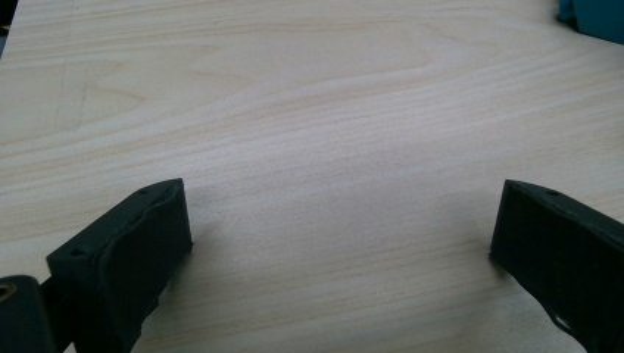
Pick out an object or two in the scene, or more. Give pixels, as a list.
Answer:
- teal brick [598,13]

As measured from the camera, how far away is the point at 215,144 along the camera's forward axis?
0.380 ft

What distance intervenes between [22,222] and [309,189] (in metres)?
0.095

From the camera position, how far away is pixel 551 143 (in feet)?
0.372

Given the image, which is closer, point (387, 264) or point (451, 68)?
point (387, 264)

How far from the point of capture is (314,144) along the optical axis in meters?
0.115

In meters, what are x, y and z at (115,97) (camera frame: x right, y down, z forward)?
(-0.078, -0.031, 0.126)

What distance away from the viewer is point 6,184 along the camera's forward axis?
11.1 cm

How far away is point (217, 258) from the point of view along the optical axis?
9.8 cm

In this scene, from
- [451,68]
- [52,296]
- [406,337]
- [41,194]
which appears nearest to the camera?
[52,296]

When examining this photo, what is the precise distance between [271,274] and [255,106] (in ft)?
0.208

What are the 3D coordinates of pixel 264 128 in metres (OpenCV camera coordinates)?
(-0.018, -0.018, 0.118)

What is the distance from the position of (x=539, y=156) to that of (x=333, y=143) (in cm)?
7.2

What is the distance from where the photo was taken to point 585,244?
0.191 feet

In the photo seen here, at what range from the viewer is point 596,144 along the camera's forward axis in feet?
0.369

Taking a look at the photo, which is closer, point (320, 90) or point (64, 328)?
point (64, 328)

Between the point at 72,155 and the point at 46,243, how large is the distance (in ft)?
0.106

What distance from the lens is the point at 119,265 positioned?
61 mm
